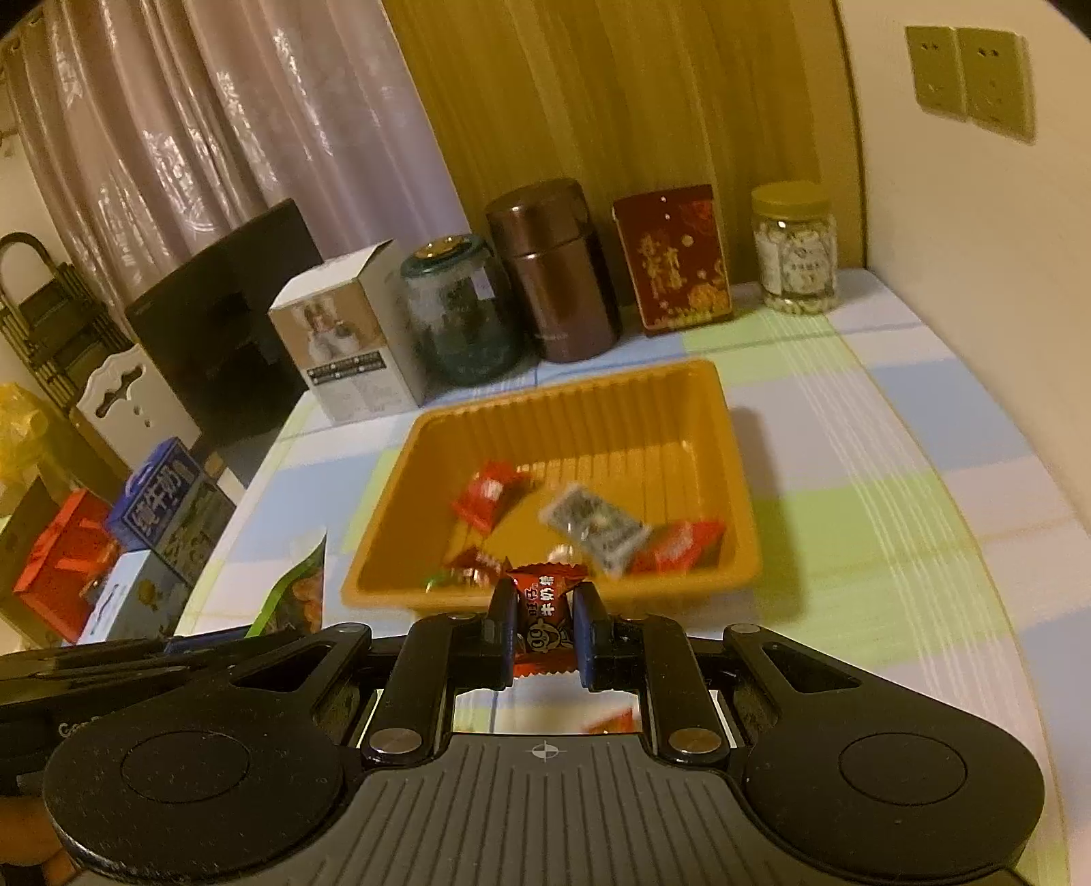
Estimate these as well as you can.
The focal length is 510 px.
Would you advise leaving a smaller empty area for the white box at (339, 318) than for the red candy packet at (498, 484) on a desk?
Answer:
No
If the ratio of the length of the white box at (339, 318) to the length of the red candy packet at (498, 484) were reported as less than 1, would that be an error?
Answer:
Yes
